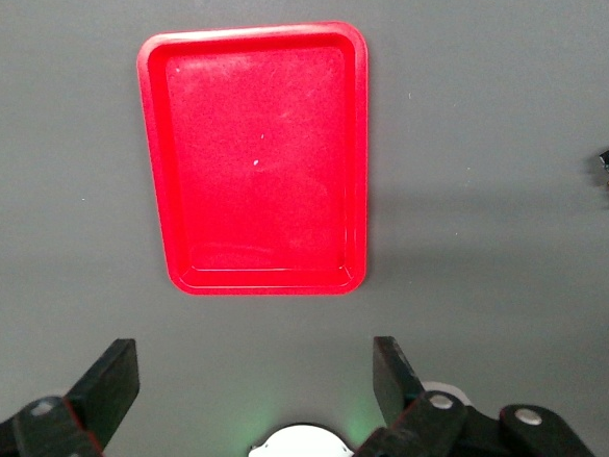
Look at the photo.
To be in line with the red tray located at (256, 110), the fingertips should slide 2.2 cm left.
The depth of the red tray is 49.7 cm.
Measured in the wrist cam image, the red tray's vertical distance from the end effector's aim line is 15.7 cm up.
